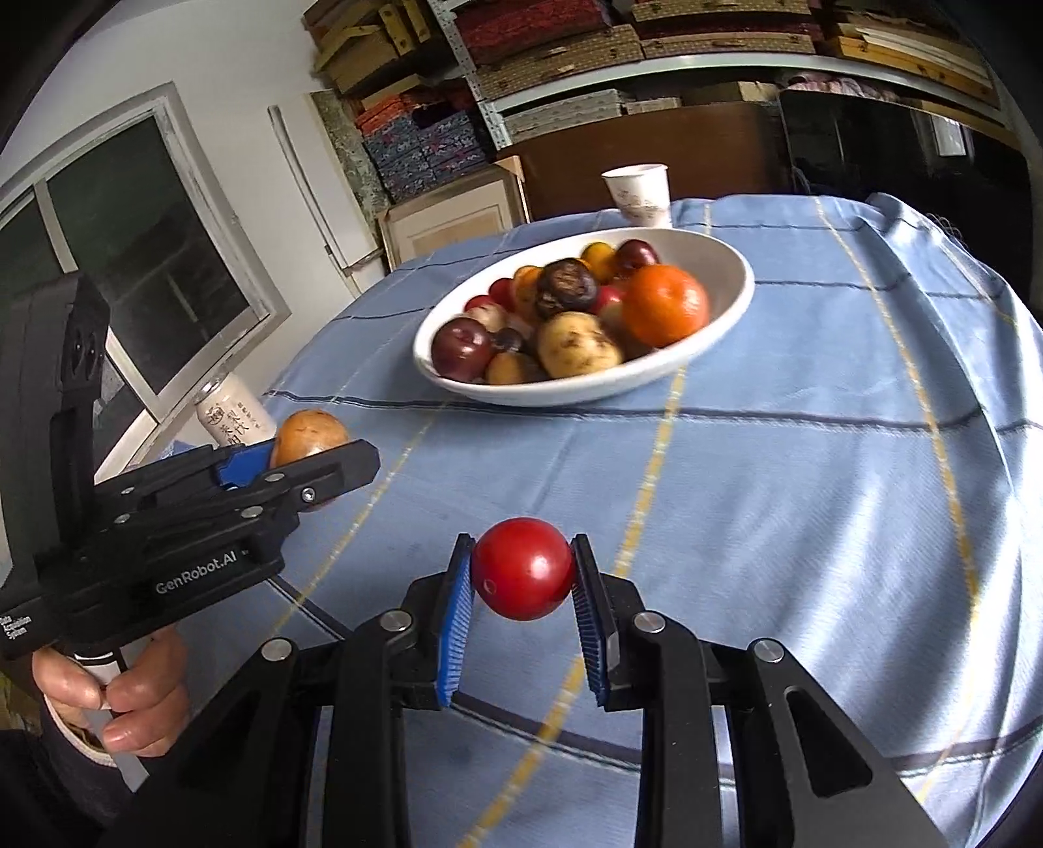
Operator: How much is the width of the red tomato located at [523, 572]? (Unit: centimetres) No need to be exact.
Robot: approximately 3 cm
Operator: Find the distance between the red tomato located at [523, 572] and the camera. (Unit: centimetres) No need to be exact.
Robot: approximately 10 cm
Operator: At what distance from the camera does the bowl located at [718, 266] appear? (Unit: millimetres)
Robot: approximately 259 mm
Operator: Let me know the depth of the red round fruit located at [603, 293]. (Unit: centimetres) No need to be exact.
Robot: approximately 25 cm
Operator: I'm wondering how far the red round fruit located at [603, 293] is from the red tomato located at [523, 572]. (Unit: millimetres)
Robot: approximately 210 mm
